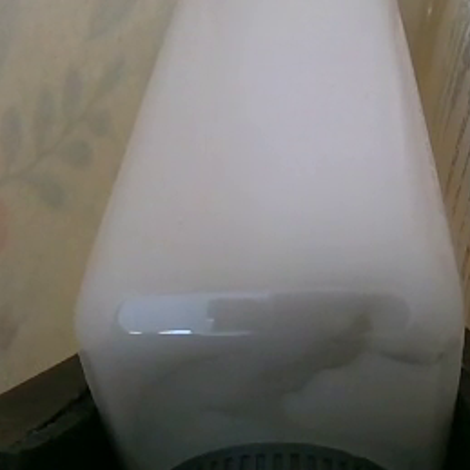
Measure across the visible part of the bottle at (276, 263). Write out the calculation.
Real size ≈ 4.5 cm
Opposite edges: (89, 263), (454, 263)
Apparent size = 454 − 89 = 365 px
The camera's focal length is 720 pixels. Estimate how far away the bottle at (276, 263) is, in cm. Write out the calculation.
Depth = focal length × real size ÷ apparent size = 720 × 4.5 ÷ 365 = 8.9 cm
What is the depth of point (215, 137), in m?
0.104
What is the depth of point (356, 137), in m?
0.104
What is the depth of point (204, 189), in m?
0.095
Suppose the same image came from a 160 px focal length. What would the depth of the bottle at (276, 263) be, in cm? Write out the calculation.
Depth = focal length × real size ÷ apparent size = 160 × 4.5 ÷ 365 = 2.0 cm
